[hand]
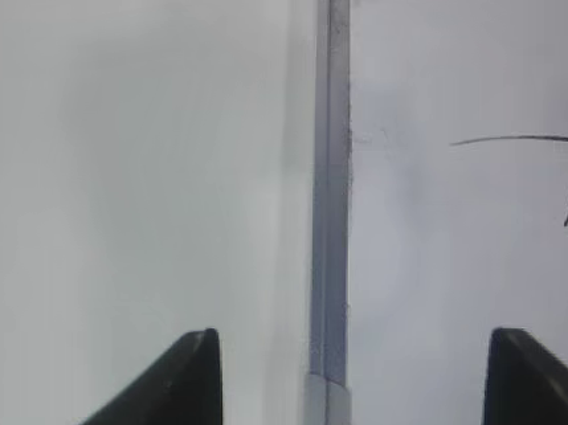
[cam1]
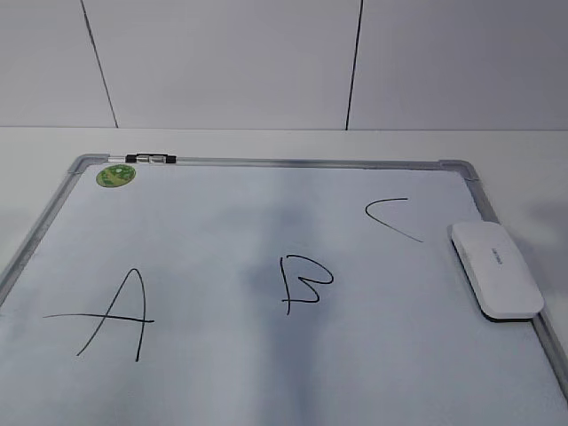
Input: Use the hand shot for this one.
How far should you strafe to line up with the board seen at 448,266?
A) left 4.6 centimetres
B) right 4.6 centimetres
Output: B) right 4.6 centimetres
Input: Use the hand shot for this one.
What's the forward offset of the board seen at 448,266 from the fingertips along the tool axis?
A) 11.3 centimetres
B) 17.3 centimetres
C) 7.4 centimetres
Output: B) 17.3 centimetres
